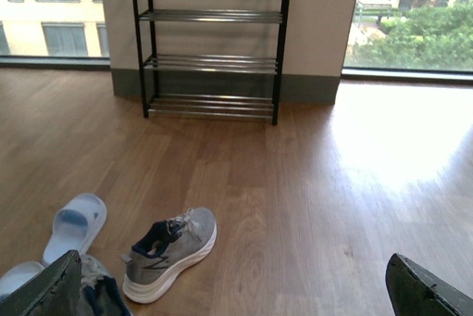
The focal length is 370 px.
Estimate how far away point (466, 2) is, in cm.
168.7
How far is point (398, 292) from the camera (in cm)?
9.4
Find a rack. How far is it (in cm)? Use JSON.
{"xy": [213, 106], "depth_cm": 154.6}
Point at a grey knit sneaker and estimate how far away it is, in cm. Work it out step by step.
Position in the image: (180, 241)
Opposite edges: (149, 231), (182, 269)
Size in pixels = sqrt((182 - 149)^2 + (269 - 231)^2) = 50 px
Physical size: about 10.0 cm
Depth = focal length * physical size / size in pixels = 370 * 10.0 / 50 = 74.0 cm
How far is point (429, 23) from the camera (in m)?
1.75
